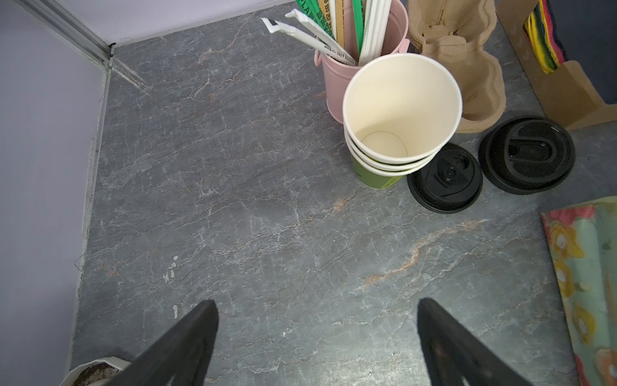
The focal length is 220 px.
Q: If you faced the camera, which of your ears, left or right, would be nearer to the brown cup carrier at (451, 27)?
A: left
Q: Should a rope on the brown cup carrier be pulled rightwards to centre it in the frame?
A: no
